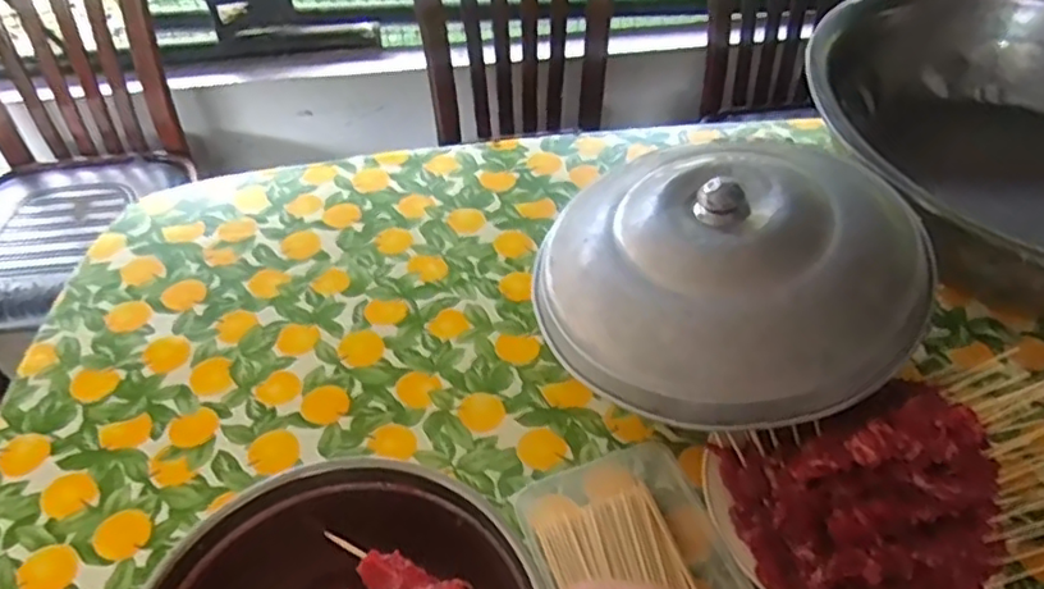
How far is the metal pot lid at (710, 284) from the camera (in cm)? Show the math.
Opposite edges: (531, 284), (934, 284)
Physical span ≈ 37.9 cm
Span in the image = 934 - 531 = 403 px
Focal length ≈ 740 px
Distance from the camera = focal length × physical span / span in the image = 740 × 37.9 / 403 = 69.6 cm
